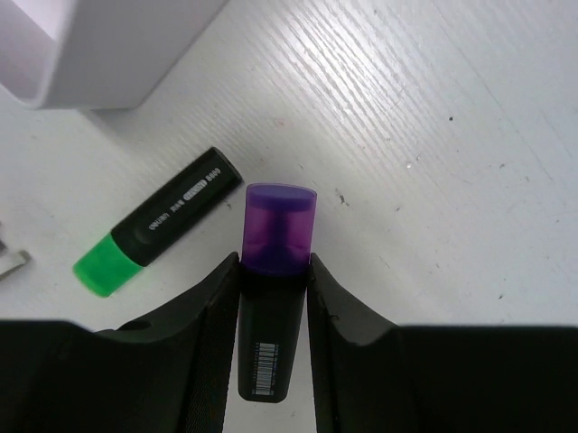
> What distance separates pixel x=286, y=296 from the camera?
13.0 cm
> Next: pixel x=203, y=398 or pixel x=390, y=89, which is closer to the camera?
Pixel x=203, y=398
> whether pixel x=560, y=131 is farther from the viewer than pixel x=228, y=308
Write 1 for yes and 0 for no.
1
> Camera distance of pixel x=378, y=46?
16.9 cm
> Tell me how far it is between pixel x=286, y=296 and pixel x=378, y=46.
12.6 cm
> Please determine how far apart pixel x=203, y=398 and pixel x=378, y=150 are.
14.5 cm
> Compute the depth of pixel x=378, y=150 in camera coordinates.
18.2 cm
